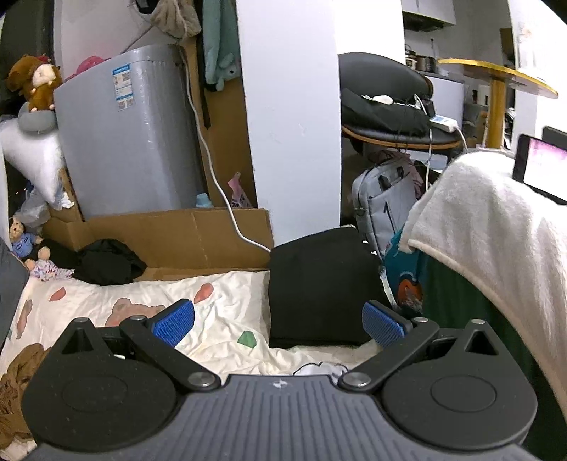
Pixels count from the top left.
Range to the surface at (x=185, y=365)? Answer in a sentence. Seen from the camera, the surface at (x=185, y=365) lies at a depth of 60 mm.
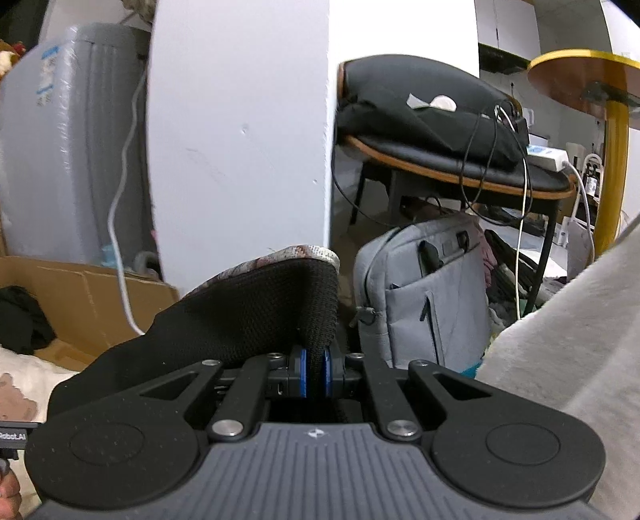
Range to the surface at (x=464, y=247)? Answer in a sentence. Seen from the camera, the surface at (x=464, y=247) lies at a depth of 503 mm.
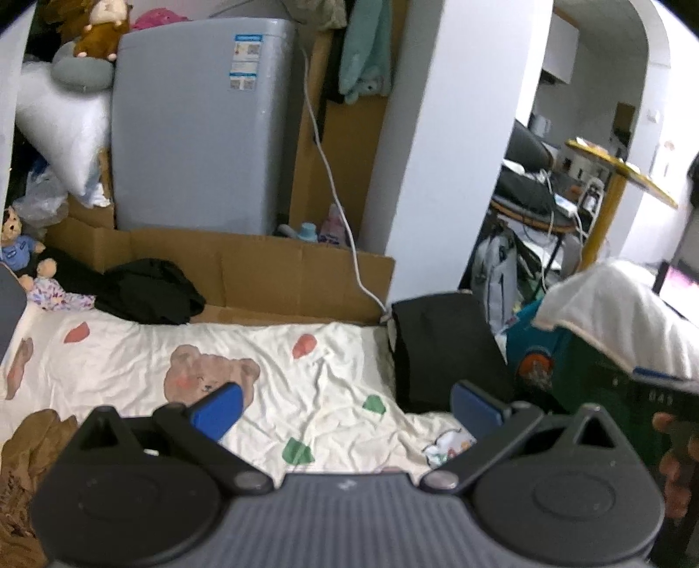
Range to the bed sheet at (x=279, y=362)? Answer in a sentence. Seen from the camera, the bed sheet at (x=279, y=362) lies at a depth of 715 mm.
